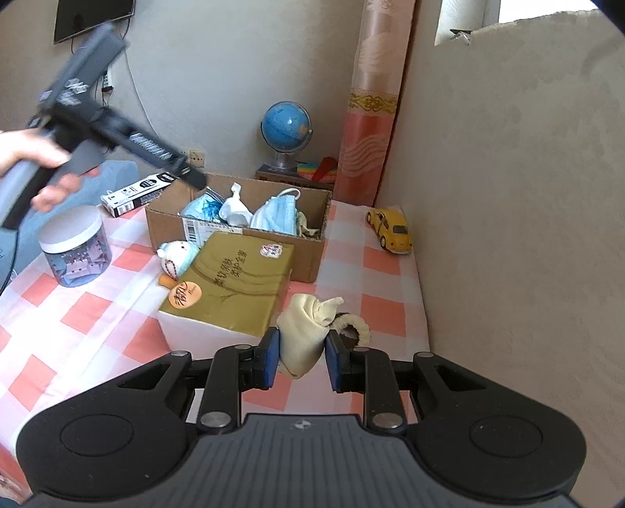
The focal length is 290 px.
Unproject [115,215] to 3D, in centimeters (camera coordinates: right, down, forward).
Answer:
(-33.1, -9.2, 43.0)

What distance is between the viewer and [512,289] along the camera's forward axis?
7.14 inches

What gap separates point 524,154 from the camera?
17.6cm

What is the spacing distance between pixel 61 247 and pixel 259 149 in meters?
1.179

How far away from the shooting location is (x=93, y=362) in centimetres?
22.4

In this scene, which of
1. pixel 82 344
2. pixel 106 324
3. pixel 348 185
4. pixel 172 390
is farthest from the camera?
pixel 348 185

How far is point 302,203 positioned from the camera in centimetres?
43.3

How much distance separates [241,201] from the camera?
17.40 inches

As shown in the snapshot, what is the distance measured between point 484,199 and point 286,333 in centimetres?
23.9

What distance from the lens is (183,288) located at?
0.241 m

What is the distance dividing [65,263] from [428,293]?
1.543 ft

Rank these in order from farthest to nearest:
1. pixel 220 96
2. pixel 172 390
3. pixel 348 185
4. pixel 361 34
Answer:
pixel 220 96 > pixel 348 185 > pixel 361 34 > pixel 172 390

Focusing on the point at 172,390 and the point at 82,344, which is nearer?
the point at 172,390

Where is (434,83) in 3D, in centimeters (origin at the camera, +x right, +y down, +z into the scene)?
(24.7, -34.7, 42.9)

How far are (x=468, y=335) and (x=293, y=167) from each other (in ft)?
3.598

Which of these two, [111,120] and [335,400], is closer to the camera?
[111,120]

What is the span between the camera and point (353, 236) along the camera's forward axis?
461mm

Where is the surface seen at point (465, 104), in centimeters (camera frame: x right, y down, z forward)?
(21.3, -21.6, 29.8)

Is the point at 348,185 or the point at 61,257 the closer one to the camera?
the point at 61,257

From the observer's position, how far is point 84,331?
0.816 feet

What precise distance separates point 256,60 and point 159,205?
3.559 feet

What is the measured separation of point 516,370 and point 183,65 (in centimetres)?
157.0

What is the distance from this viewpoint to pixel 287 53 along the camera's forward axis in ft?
3.323
